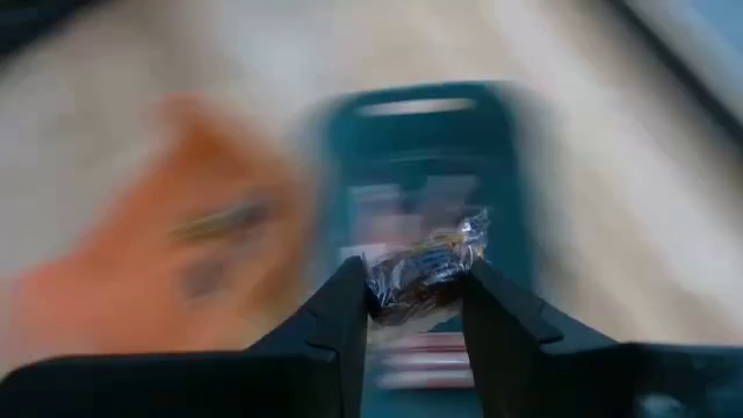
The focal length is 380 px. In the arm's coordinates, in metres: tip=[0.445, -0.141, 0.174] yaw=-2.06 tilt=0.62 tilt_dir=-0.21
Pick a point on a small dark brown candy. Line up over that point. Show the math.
Small dark brown candy: pixel (424, 279)
Spot straight below the gripper: (415, 274)
Gap right in the image ≈ 0.004 m
Gap up in the image ≈ -0.003 m
Image right, in the arm's axes = (cos(yaw), sin(yaw)) = (cos(-2.06), sin(-2.06)) = (-0.470, -0.883)
Image up, in the arm's axes = (-sin(yaw), cos(yaw)) = (0.883, -0.470)
Move = gap right × image right + gap up × image up = 0.004 × (-0.470, -0.883) + (-0.003) × (0.883, -0.470) = (-0.005, -0.002) m
New position = tip + move = (0.445, -0.141) + (-0.005, -0.002) = (0.440, -0.143) m
Length of the move = √((-0.005)² + (-0.002)²) = 0.005 m
Lined up before moving (within 0.02 m)? 0.005 < 0.02, so yes
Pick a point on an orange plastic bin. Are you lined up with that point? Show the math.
Orange plastic bin: pixel (174, 232)
Spot straight below the gripper: (415, 274)
Gap right in the image ≈ -0.217 m
Gap up in the image ≈ 0.046 m
Image right, in the arm's axes = (cos(yaw), sin(yaw)) = (cos(-2.06), sin(-2.06)) = (-0.470, -0.883)
Image up, in the arm's axes = (-sin(yaw), cos(yaw)) = (0.883, -0.470)
Move = gap right × image right + gap up × image up = -0.217 × (-0.470, -0.883) + 0.046 × (0.883, -0.470) = (0.143, 0.170) m
New position = tip + move = (0.445, -0.141) + (0.143, 0.170) = (0.588, 0.029) m
Length of the move = √(0.143² + 0.170²) = 0.222 m
Lined up (within 0.02 m)? 0.222 ≥ 0.02, so no
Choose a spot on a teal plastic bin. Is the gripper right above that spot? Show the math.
Teal plastic bin: pixel (419, 128)
Spot straight below the gripper: (415, 274)
Gap right in the image ≈ -0.011 m
Gap up in the image ≈ 0.125 m
Image right, in the arm's axes = (cos(yaw), sin(yaw)) = (cos(-2.06), sin(-2.06)) = (-0.470, -0.883)
Image up, in the arm's axes = (-sin(yaw), cos(yaw)) = (0.883, -0.470)
Move = gap right × image right + gap up × image up = -0.011 × (-0.470, -0.883) + 0.125 × (0.883, -0.470) = (0.116, -0.049) m
New position = tip + move = (0.445, -0.141) + (0.116, -0.049) = (0.561, -0.190) m
Length of the move = √(0.116² + (-0.049)²) = 0.126 m
Lined up (within 0.02 m)? 0.126 ≥ 0.02, so no
